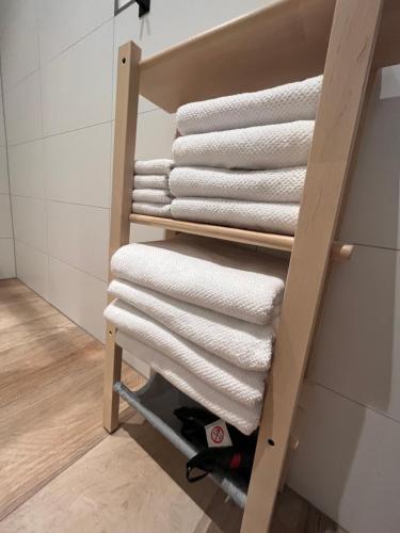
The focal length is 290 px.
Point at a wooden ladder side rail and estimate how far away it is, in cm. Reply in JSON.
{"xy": [122, 202], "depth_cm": 63.7}
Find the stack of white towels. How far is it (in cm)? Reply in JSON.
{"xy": [201, 318], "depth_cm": 49.2}
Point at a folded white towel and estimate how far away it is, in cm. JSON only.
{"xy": [207, 275], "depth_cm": 48.6}
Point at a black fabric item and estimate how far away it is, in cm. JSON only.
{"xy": [214, 455], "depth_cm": 54.2}
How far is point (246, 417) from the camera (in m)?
0.462
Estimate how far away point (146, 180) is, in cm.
61.7
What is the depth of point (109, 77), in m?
0.894
